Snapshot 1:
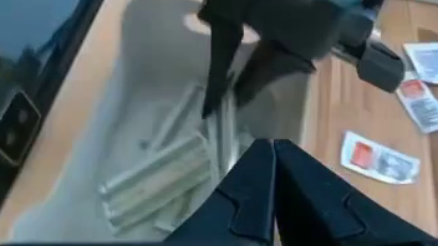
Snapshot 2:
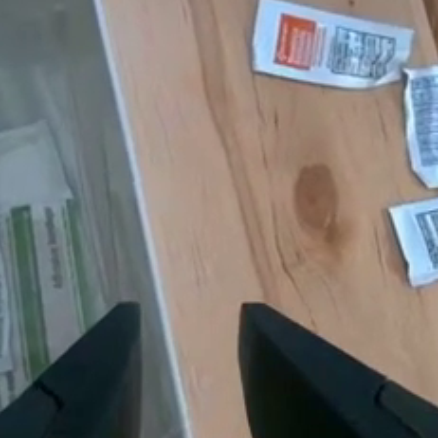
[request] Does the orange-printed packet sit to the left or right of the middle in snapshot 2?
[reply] right
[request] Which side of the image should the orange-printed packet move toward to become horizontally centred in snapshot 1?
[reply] left
